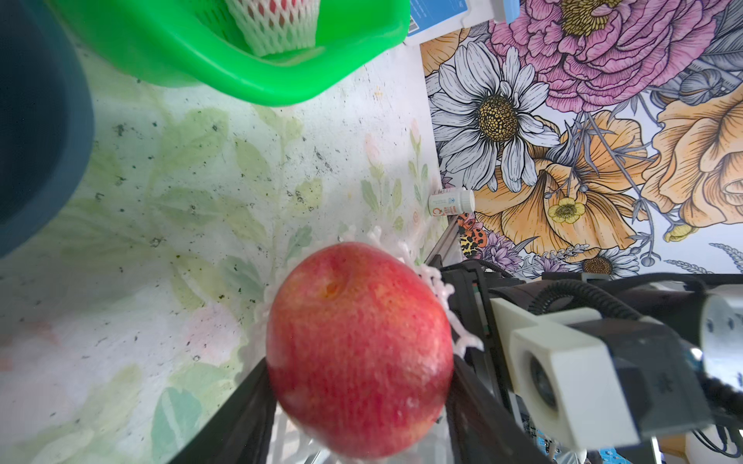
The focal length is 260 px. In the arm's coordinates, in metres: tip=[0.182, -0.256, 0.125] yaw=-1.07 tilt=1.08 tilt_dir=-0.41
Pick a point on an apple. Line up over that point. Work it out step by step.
Apple: at (360, 360)
Spot straight below the gripper: (202, 323)
Offset right in the image: about -0.022 m (measured parallel to the ground, though from here the point appears right of the landing spot)
Offset up in the image: about 0.013 m (measured parallel to the ground, though from here the point appears below the landing spot)
Image right, in the arm's axes = (cos(yaw), sin(yaw)) = (cos(-1.07), sin(-1.07)) = (0.480, -0.877)
Image up, in the arm's axes = (-sin(yaw), cos(yaw)) = (0.877, 0.480)
Move = offset right * image right + offset up * image up = -0.022 * (0.480, -0.877) + 0.013 * (0.877, 0.480) = (0.001, 0.026) m
Goal = tip + move = (0.182, -0.256) + (0.001, 0.026) = (0.183, -0.230) m
Distance to move = sqrt(0.001^2 + 0.026^2) = 0.026 m
Lined up to begin with (within 0.02 m)? 0.026 >= 0.02, so no
